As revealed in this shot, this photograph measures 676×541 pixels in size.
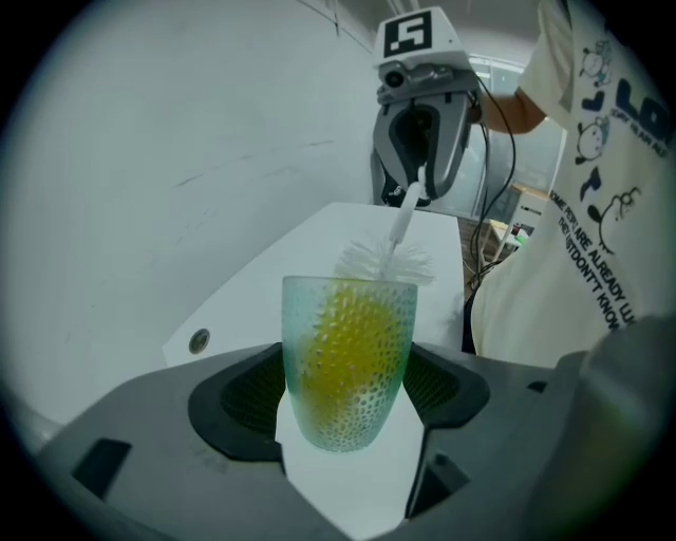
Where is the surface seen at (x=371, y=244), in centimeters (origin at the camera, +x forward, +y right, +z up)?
(47.9, 9.1, 7.3)

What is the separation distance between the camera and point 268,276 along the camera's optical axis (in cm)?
42.1

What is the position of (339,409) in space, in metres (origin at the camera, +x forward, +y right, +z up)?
(0.060, -0.001, -0.066)

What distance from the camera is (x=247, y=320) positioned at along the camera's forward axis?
31.8cm

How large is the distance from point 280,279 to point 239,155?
55.3 cm

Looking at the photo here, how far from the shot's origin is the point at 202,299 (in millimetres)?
515

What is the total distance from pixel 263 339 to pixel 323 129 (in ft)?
3.863

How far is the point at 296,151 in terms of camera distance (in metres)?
0.726

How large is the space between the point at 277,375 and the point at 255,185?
763 millimetres

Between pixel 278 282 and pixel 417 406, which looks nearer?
pixel 417 406

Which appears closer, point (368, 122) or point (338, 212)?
point (338, 212)

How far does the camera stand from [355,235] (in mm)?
529

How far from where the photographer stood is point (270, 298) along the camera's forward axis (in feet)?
1.187

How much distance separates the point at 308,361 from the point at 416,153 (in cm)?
18.5

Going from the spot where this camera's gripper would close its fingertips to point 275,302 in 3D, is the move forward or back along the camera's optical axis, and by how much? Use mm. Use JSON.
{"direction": "forward", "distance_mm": 241}

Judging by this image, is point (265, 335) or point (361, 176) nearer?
point (265, 335)

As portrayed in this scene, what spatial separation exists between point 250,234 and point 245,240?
3.8cm

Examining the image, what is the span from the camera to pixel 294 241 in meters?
0.545

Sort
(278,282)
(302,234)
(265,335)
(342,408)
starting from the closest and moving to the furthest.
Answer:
(342,408)
(265,335)
(278,282)
(302,234)

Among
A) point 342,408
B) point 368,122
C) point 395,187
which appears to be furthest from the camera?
point 395,187

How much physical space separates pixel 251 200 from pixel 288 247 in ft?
1.083

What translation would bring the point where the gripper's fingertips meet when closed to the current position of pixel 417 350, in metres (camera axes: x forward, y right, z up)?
(-0.041, 0.030, 0.013)

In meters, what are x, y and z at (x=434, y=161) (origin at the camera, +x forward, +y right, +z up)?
(0.101, 0.073, 0.084)

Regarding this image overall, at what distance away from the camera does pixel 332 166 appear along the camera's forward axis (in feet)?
3.322

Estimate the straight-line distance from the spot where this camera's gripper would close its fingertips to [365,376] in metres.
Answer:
0.052

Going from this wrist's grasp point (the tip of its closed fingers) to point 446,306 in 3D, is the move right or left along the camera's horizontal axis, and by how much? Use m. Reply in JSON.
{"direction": "right", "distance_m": 0.209}

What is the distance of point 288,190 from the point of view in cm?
76.9
